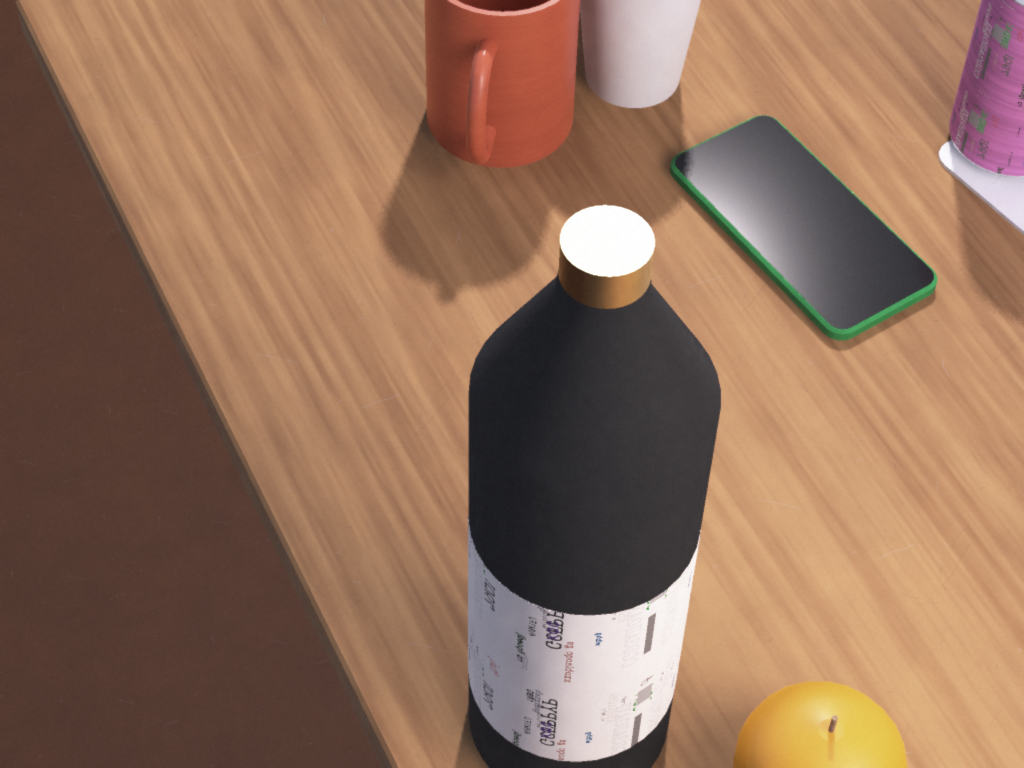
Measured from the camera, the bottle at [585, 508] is 68 cm away.
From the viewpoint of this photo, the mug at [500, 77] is 103 cm away.
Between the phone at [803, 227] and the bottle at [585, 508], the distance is 41 cm.
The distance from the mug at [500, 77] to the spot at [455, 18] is 4 cm.
